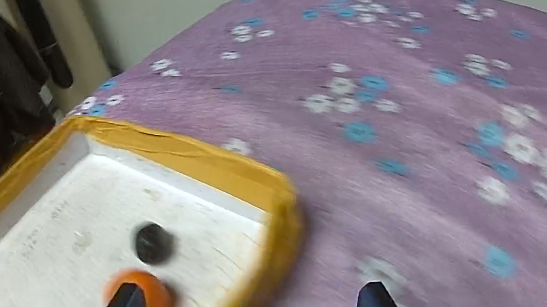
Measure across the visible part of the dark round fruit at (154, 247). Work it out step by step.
True size: about 2.4 cm
Edge pixels: (154, 223), (154, 264)
Apparent size = 264 - 223 = 41 px
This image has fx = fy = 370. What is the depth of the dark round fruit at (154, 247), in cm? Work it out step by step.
Distance from the camera = focal length * true size / apparent size = 370 * 2.4 / 41 = 21.7 cm
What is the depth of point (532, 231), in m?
0.174
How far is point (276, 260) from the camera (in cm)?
17.4
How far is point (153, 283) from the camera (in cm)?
18.1
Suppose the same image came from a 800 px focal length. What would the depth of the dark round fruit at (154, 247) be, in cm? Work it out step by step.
Distance from the camera = focal length * true size / apparent size = 800 * 2.4 / 41 = 46.8 cm
